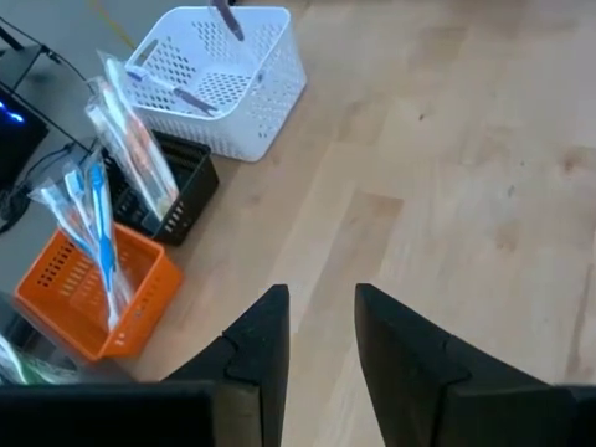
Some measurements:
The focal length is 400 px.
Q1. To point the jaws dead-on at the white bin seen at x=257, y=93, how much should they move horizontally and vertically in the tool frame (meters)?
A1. left 0.034 m and up 0.044 m

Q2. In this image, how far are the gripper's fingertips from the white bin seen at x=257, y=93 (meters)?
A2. 0.316 m

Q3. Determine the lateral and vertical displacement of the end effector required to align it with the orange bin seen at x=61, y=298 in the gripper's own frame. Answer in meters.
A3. left 0.254 m and down 0.169 m

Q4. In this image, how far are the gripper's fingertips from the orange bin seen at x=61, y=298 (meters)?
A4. 0.421 m

